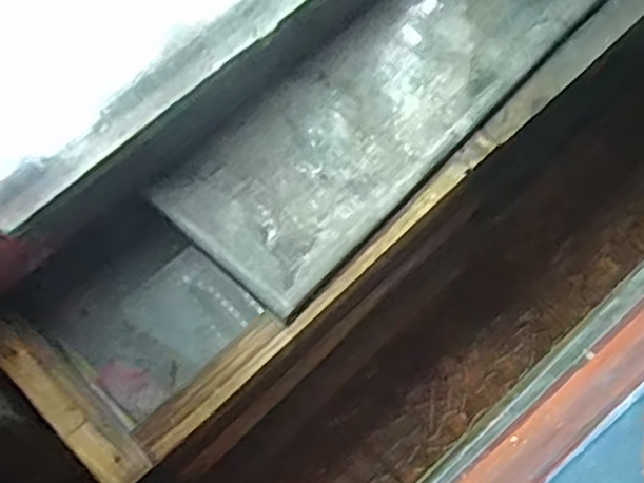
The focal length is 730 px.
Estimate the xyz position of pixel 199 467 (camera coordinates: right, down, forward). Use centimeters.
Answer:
(-8.4, 16.3, 54.1)

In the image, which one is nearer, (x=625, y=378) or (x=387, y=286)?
(x=625, y=378)

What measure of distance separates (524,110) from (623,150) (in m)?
0.188

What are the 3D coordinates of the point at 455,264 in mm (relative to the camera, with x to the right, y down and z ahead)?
(121, 20, 636)

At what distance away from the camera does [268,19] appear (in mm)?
559

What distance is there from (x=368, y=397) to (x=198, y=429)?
0.171m

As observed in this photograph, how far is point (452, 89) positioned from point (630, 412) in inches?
10.89

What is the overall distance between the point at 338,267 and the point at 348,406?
0.162m

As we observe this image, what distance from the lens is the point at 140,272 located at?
0.657 metres

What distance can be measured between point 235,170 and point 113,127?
0.087 metres

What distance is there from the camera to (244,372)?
1.652ft

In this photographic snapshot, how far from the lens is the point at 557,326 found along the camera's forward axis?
1.996 feet

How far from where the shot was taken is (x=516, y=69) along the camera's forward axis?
558mm

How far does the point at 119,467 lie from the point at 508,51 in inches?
16.15

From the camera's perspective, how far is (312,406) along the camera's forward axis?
627 millimetres

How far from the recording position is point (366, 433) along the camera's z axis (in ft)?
2.018

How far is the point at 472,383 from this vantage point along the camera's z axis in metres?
0.612

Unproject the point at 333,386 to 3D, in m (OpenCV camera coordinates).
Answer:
(0.013, 0.125, 0.627)

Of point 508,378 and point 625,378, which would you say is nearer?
point 625,378

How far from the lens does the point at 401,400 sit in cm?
62.0
